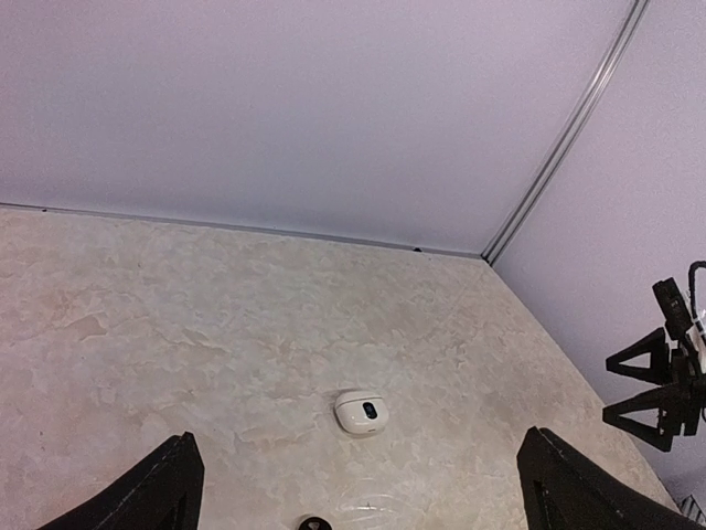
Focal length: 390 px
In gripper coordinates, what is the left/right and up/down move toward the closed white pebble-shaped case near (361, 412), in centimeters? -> right by 0.6 cm and down by 19.5 cm
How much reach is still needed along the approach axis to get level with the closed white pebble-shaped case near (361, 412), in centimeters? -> 19.6 cm
